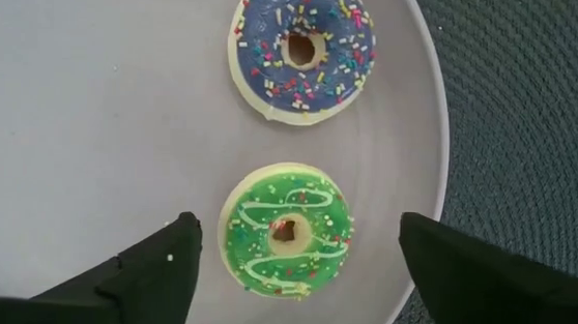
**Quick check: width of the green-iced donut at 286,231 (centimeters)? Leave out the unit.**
4.5

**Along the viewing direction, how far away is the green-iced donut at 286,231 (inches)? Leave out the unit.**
4.4

